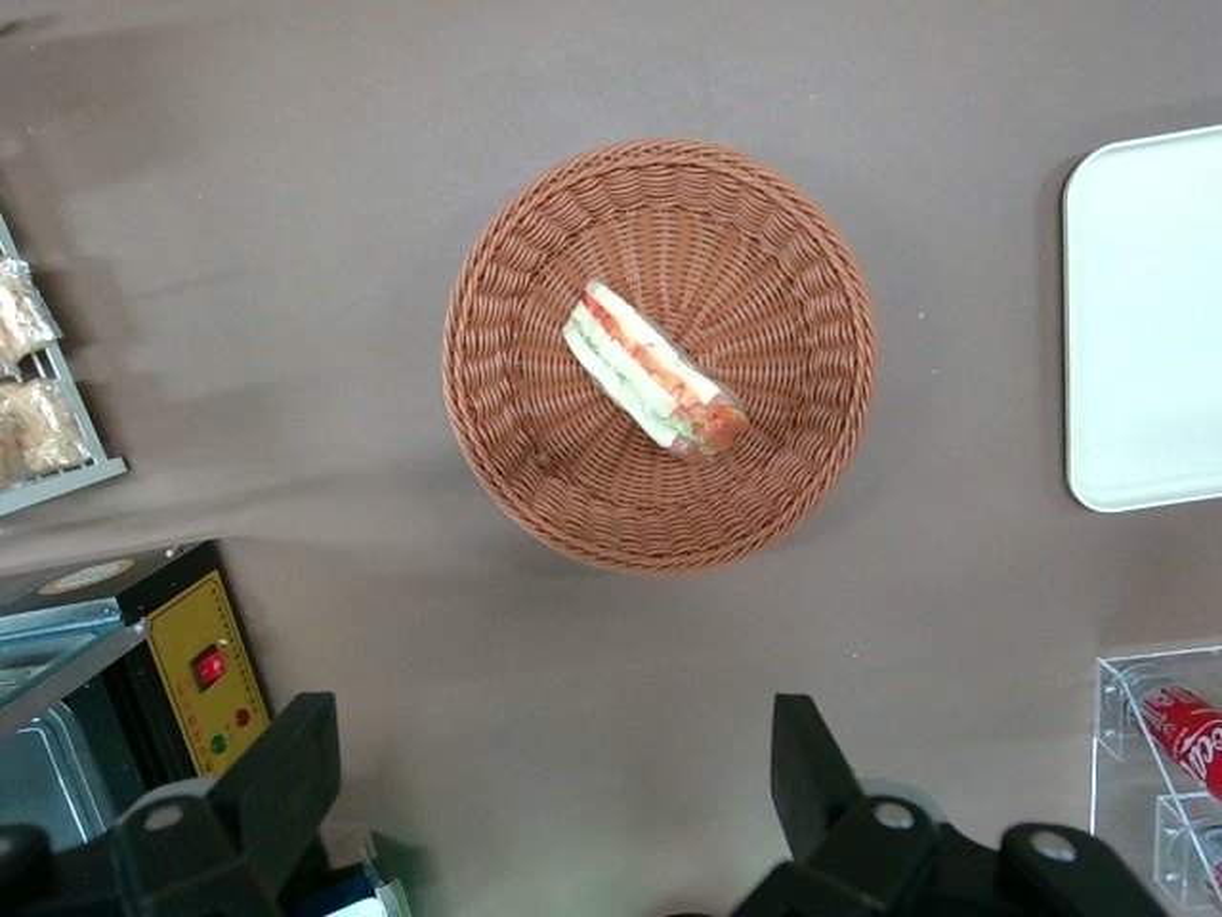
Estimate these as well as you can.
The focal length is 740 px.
| the basket measured width | 29.0 cm |
| depth at the basket | 54.3 cm |
